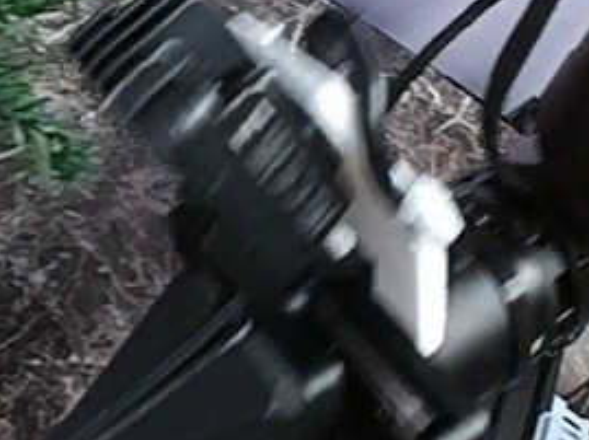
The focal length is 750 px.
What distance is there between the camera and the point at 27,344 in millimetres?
376

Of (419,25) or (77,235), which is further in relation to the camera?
(419,25)

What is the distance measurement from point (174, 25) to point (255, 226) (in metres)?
0.043

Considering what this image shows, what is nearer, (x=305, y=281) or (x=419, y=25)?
(x=305, y=281)

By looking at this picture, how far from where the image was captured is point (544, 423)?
19.79 inches

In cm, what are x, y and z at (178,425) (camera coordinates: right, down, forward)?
(-2.3, 4.3, 15.1)

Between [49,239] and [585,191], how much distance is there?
32.4 centimetres

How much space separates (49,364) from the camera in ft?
1.233

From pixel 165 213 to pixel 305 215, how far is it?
1.103 ft

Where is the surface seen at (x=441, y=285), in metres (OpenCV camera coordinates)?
(0.031, 0.014, 0.157)

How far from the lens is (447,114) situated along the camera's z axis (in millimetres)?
667

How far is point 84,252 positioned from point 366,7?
473 millimetres

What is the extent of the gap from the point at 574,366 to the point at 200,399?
0.470 meters

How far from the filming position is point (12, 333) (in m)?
0.376

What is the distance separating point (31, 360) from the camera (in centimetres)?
37.2

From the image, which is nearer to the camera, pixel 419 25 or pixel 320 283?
pixel 320 283

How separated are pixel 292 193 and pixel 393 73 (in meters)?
0.558

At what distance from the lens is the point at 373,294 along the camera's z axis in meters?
0.159

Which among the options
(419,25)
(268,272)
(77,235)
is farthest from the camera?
(419,25)

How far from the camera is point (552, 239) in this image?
188 millimetres

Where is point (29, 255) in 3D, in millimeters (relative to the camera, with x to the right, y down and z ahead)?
(-150, 20, 408)

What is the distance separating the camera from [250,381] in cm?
15.2

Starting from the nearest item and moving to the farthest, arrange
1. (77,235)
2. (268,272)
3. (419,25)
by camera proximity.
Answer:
(268,272) < (77,235) < (419,25)
